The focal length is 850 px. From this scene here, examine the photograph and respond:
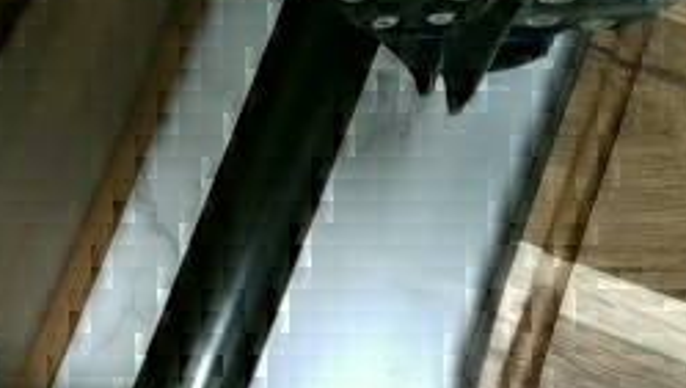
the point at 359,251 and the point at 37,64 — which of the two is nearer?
the point at 37,64

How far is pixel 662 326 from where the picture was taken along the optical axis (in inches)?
9.07

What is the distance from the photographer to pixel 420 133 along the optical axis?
246 mm

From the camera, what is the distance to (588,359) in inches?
9.01

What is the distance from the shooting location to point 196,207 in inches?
9.48

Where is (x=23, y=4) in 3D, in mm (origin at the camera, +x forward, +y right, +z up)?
(144, -55, 33)

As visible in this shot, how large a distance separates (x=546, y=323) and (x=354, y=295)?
5.2 centimetres

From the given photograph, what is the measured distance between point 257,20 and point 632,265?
0.12 metres

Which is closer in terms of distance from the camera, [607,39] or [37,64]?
[37,64]

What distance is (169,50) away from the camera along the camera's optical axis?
0.793ft

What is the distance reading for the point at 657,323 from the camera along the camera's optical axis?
0.756 ft

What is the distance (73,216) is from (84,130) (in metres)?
0.03

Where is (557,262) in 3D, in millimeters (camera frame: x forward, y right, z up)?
(234, 57, -19)

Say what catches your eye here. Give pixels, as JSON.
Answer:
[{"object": "bar", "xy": [249, 260]}]

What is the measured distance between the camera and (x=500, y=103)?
0.25 metres

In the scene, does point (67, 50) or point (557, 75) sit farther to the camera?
point (557, 75)

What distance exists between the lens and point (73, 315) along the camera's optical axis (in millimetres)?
233

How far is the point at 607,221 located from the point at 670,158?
2.4 cm
